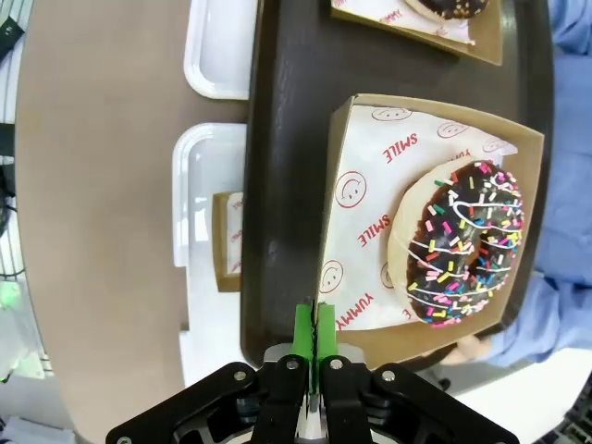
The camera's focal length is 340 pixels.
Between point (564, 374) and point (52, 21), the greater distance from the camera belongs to point (564, 374).
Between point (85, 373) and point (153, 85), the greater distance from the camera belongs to point (85, 373).
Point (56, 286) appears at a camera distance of forty centimetres.
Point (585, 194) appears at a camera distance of thirty-seven centimetres.
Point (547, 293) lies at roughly forty centimetres from the camera.
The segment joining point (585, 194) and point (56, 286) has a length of eighty centimetres.
